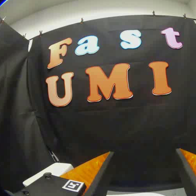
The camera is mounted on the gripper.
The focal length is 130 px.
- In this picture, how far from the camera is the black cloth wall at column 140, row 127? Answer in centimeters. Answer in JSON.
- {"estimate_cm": 101.3}
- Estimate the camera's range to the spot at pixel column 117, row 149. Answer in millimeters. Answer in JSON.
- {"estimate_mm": 1066}
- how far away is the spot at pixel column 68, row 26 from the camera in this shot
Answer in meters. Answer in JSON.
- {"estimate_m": 1.475}
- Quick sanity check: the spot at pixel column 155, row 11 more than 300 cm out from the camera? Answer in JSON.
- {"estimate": false}
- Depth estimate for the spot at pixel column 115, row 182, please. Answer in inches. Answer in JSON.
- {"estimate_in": 43.1}
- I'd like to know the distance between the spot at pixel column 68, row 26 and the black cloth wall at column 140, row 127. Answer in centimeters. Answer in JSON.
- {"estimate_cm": 170.3}
